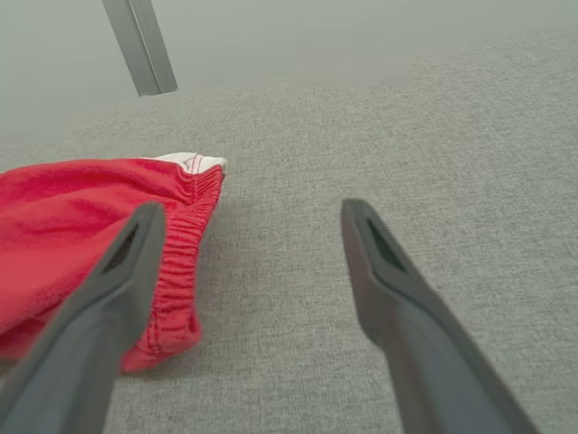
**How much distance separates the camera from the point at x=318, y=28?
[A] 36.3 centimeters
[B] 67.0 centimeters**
B

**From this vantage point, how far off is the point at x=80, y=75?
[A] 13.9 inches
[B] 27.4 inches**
B

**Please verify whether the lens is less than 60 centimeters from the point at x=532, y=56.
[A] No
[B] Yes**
B

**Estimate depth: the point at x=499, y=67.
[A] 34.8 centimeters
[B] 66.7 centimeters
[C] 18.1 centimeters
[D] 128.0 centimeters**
A

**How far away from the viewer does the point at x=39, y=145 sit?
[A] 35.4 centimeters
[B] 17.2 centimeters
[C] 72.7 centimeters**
A

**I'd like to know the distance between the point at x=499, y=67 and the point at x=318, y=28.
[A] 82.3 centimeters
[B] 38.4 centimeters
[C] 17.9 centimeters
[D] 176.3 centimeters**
B

